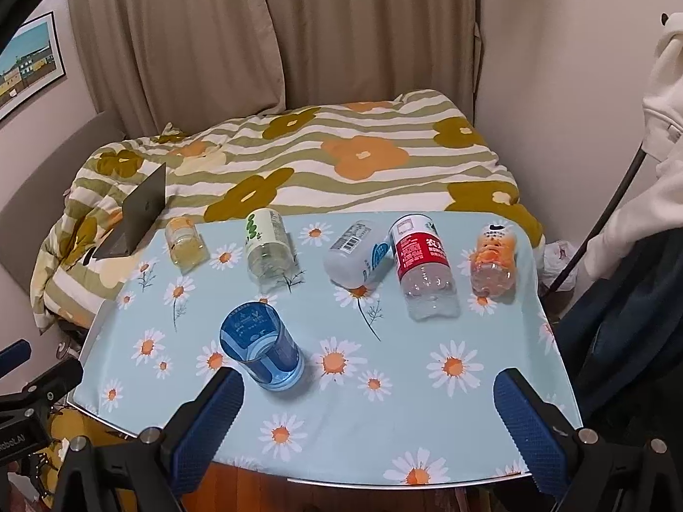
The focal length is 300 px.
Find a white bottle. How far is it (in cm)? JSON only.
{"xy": [420, 259], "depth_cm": 33.8}
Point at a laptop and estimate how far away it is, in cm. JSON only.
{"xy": [142, 206], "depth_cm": 75.8}
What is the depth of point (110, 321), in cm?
36.6
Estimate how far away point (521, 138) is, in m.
0.918
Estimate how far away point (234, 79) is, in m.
1.151
